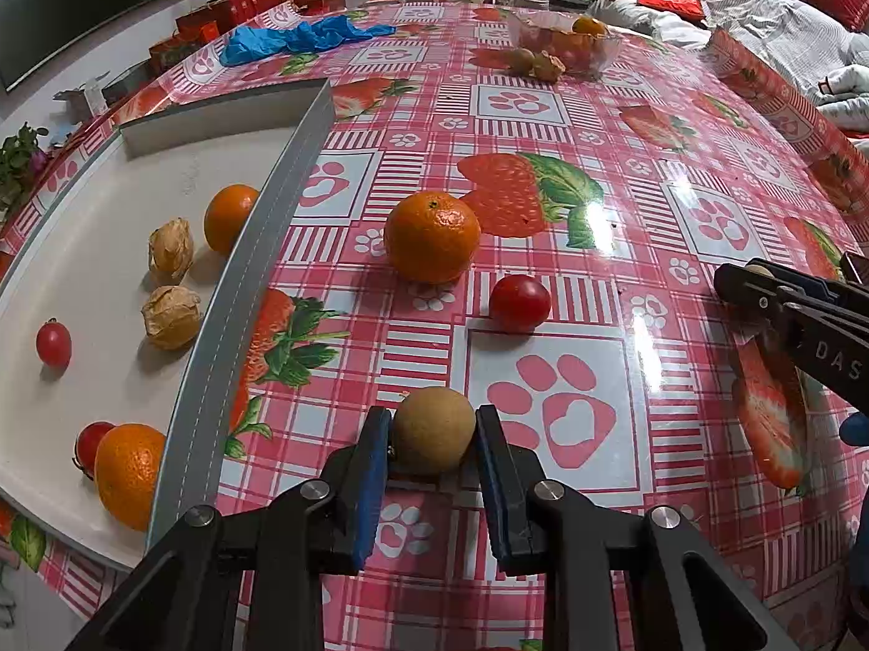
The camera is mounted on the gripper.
Q1. How wide is the small red tomato seen at 521,301, for grasping purposes? Answer in inches. No need to be exact.
A1. 1 inch

Q2. Before I pick it up, is the orange seen at 430,233 wider than 0.75 inches?
a: No
b: Yes
A2. b

Q3. What distance separates the orange seen at 430,233 from the camera?
a: 6 inches
b: 1 inch
c: 3 inches
A3. a

Q4. For this image, determine the depth of the small red tomato seen at 521,301.
a: 15 inches
b: 11 inches
c: 5 inches
d: 8 inches
A4. c

